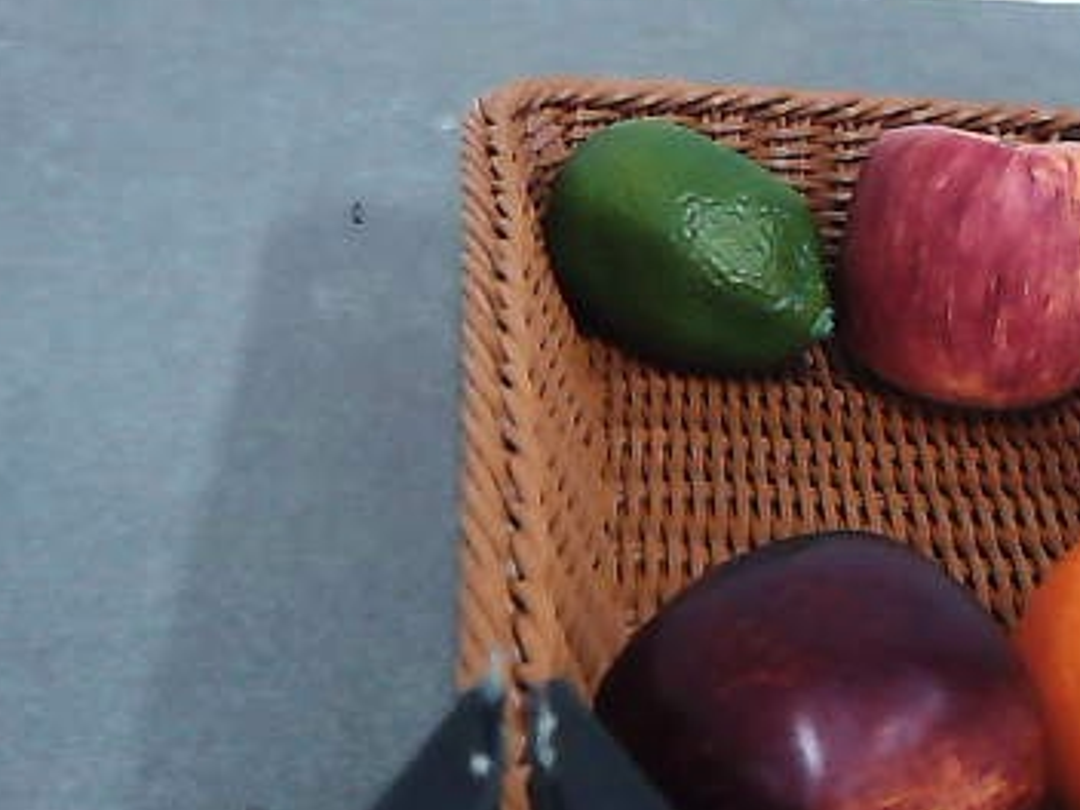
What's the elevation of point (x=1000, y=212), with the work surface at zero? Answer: roughly 73 millimetres
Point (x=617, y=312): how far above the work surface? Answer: roughly 27 millimetres
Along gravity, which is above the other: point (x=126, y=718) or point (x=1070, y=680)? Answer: point (x=1070, y=680)
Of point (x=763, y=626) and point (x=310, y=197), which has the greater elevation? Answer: point (x=763, y=626)
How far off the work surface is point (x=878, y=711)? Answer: roughly 67 millimetres
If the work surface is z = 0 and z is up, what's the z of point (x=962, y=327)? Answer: roughly 47 millimetres
